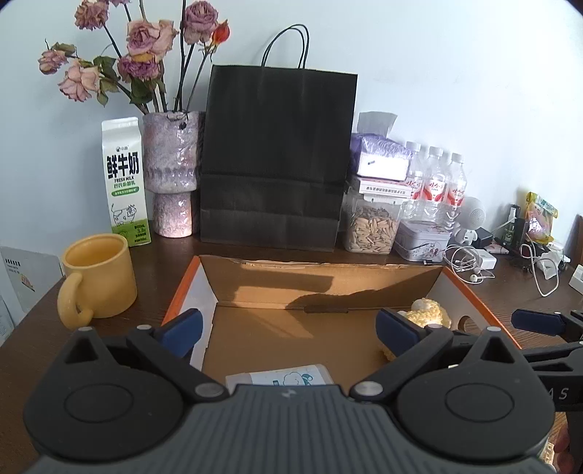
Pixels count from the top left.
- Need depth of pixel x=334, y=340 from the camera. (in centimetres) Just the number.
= 30.1
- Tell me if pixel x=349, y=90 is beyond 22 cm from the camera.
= Yes
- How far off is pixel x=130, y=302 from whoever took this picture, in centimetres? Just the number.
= 31.0
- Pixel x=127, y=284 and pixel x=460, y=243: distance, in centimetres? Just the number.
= 70.9
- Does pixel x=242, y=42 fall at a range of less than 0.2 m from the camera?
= No
